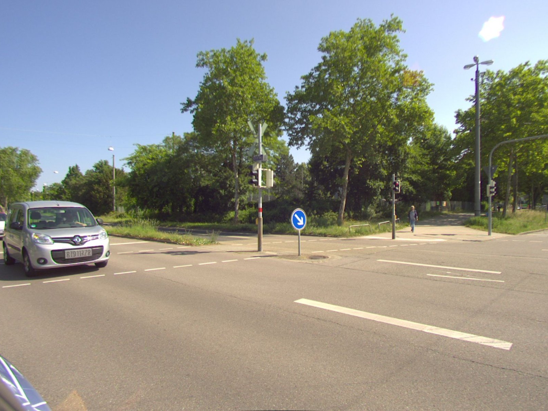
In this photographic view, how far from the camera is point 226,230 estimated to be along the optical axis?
25.9 meters

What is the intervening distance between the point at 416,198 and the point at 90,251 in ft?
106

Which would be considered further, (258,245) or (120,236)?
(120,236)

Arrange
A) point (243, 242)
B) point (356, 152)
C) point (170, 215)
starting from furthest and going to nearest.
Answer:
point (170, 215), point (356, 152), point (243, 242)

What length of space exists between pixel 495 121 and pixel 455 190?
1018 inches

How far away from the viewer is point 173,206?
43.5 m

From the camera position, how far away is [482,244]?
14386mm

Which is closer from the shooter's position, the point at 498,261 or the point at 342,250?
the point at 498,261

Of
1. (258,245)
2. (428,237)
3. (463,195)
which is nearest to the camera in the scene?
(258,245)

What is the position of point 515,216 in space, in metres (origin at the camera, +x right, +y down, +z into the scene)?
(22.22, 1.00, 30.91)

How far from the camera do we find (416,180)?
34771 millimetres

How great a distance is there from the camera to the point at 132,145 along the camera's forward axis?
3769 centimetres

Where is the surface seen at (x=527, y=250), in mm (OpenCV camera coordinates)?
(8992, 1534, 11883)

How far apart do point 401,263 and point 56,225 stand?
9.84 m

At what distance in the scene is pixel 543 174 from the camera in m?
42.2

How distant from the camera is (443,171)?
37818mm

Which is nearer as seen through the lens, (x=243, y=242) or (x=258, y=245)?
(x=258, y=245)

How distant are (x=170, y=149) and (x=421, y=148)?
27.6m

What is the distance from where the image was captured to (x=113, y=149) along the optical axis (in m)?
39.3

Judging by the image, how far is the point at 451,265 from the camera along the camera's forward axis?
852 cm

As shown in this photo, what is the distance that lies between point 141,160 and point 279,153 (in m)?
14.4

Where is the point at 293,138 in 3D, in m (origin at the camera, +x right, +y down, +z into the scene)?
(1.43, -4.64, 24.49)

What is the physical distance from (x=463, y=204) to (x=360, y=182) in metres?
25.7
